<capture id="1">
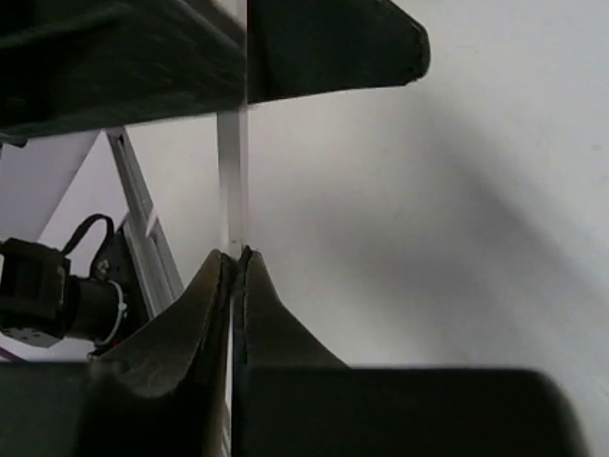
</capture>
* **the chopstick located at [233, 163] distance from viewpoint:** 12.9 centimeters.
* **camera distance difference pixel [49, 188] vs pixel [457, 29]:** 42.8 centimeters.
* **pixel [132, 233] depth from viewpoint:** 63.0 centimeters.
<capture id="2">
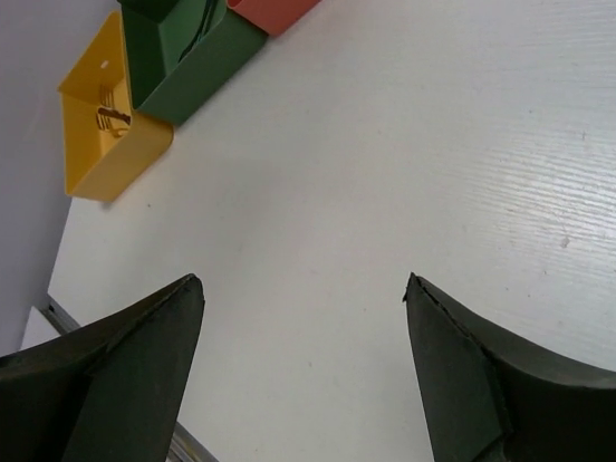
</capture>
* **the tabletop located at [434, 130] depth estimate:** 33.4 centimeters.
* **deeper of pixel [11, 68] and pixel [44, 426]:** Pixel [11, 68].
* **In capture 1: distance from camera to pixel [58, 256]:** 52.1 centimeters.
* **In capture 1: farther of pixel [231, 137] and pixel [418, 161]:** Pixel [418, 161].
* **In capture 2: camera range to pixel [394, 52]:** 37.0 centimeters.
